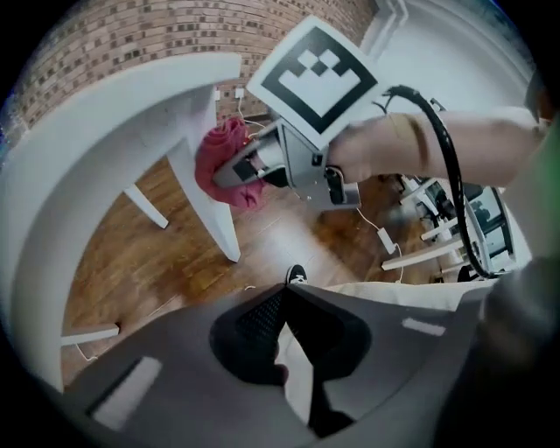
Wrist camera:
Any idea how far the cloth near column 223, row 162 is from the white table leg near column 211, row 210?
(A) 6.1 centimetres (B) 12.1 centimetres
(B)

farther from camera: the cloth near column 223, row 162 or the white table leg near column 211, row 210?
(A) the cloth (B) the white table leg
(B)

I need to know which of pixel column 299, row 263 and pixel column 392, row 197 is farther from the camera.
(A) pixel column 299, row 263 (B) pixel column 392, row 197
(B)

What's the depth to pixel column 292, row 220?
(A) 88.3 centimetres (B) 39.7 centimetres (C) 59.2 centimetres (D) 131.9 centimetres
(A)

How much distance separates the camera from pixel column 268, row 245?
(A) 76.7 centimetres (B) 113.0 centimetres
(A)

